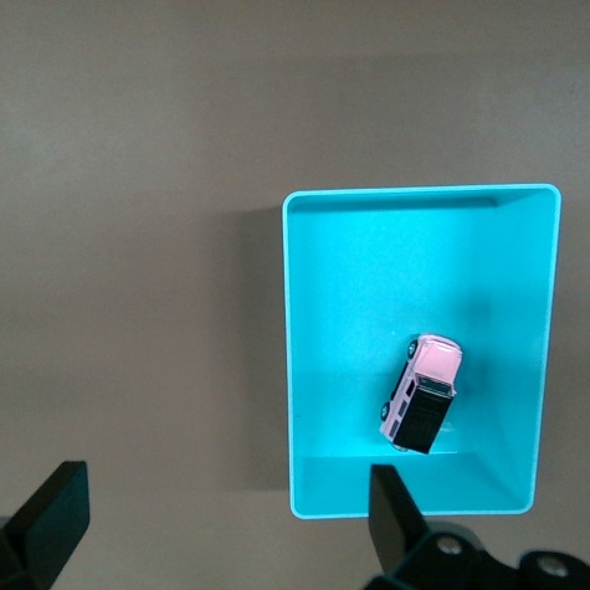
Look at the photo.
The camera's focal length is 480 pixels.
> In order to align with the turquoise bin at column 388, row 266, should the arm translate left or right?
right
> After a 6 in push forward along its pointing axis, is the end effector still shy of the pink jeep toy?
yep
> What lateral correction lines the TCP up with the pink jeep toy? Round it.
right: 7 in
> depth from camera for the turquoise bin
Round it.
21 in
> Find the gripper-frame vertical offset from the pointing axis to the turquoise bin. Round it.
up: 2 in
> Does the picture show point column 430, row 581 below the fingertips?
yep
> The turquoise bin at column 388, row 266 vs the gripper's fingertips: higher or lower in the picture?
higher
